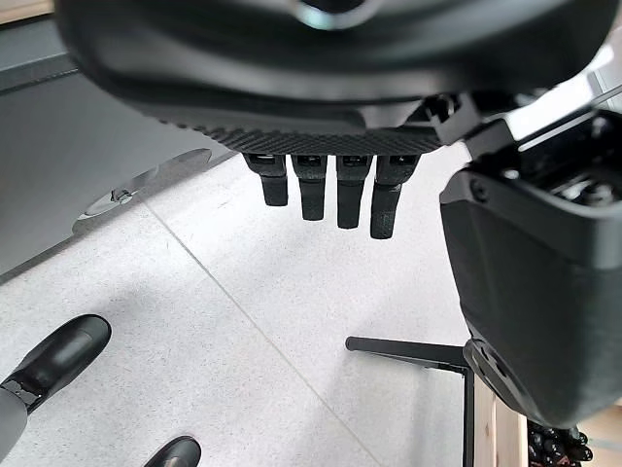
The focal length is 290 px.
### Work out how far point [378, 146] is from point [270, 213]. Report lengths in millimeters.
592 millimeters

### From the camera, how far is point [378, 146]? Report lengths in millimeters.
87 millimeters

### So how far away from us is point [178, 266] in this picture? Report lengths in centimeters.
54.2 centimeters

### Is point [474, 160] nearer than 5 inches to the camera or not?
yes

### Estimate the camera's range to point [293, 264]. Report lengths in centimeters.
66.8 centimeters

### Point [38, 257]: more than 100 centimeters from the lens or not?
no

